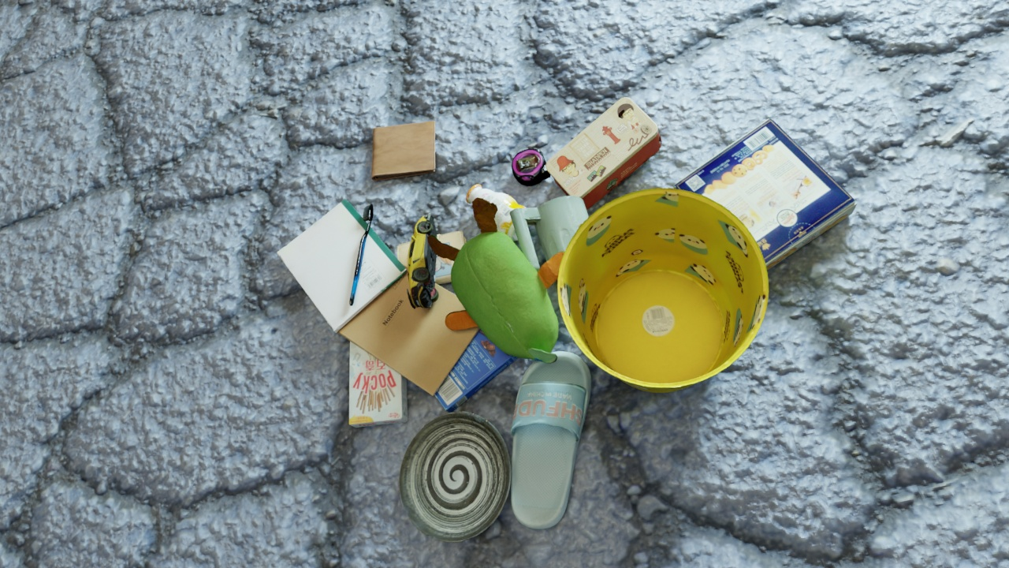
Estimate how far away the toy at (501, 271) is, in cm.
102.1
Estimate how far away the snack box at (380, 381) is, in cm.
111.2
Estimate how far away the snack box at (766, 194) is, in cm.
105.7
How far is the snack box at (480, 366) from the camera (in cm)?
108.4
